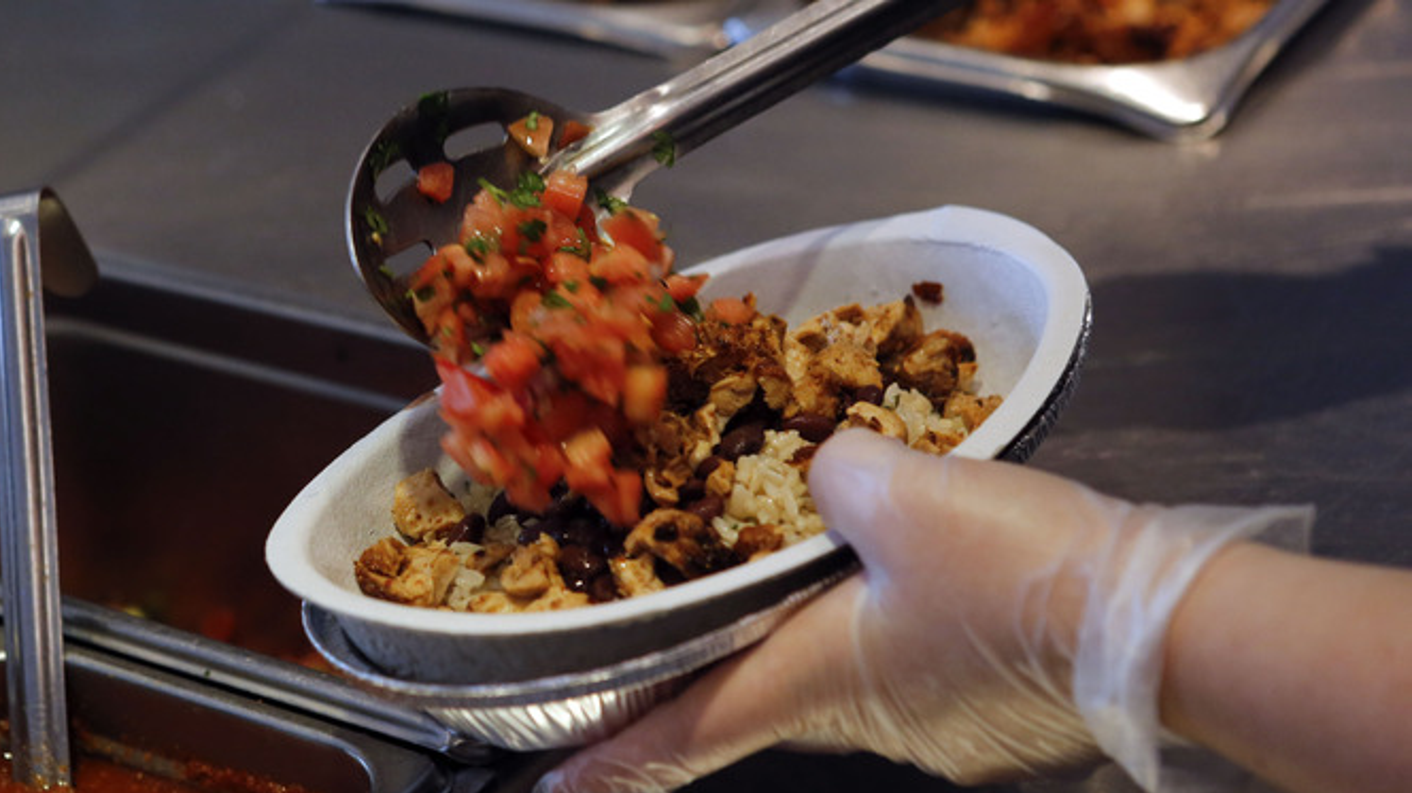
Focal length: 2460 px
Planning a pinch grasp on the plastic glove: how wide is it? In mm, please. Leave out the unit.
91
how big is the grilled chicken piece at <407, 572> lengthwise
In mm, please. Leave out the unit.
26
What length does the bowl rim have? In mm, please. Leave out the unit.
219
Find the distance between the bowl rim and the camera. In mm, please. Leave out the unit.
607
